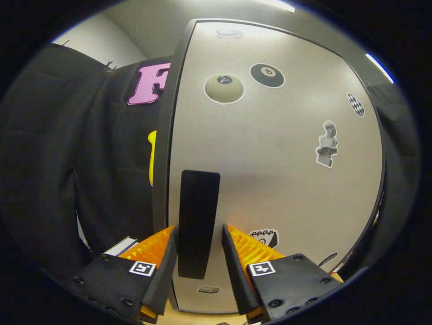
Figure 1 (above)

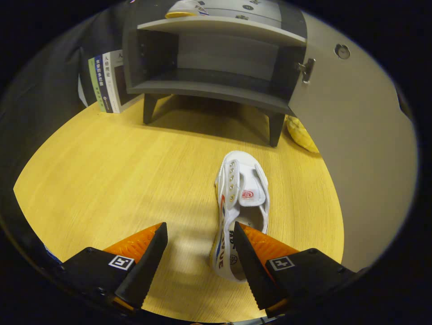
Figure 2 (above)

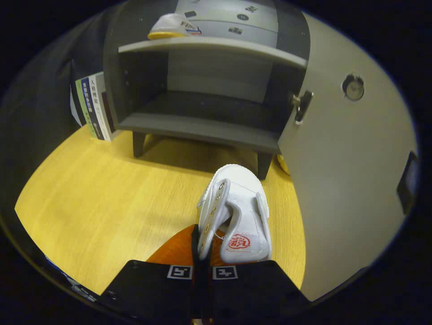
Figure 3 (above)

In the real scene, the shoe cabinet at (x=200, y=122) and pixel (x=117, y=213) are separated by 28.6 centimeters, point to point.
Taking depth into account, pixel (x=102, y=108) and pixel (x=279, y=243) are 61.2 centimeters apart.
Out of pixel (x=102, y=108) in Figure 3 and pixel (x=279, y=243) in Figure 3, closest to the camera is pixel (x=279, y=243) in Figure 3.
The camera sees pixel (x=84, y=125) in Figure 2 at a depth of 34.7 centimeters.
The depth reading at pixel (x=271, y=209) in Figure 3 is 29.7 centimeters.
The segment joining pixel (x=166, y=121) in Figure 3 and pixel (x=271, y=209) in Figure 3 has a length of 31.4 centimeters.
